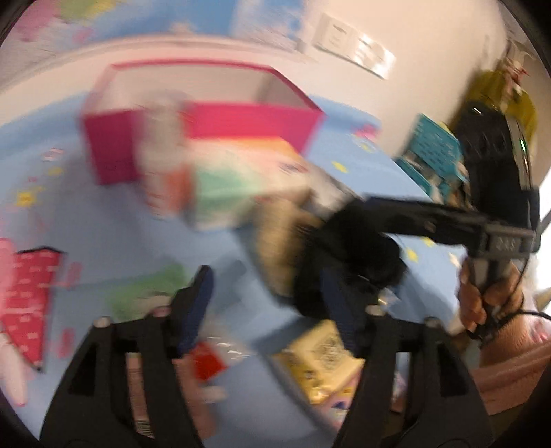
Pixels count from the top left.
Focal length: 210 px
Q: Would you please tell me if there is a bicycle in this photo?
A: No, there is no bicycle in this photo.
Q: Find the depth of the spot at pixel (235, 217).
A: About 195 millimeters.
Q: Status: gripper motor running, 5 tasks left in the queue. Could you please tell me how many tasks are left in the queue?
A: 5 tasks
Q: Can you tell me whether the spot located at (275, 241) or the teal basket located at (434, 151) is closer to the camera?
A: The spot located at (275, 241).
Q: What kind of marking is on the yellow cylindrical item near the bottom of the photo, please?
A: Dark printed markings
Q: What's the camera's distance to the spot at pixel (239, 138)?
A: About 219 millimeters.
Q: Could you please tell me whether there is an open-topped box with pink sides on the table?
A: Yes, there is an open-topped box with pink sides on the table.
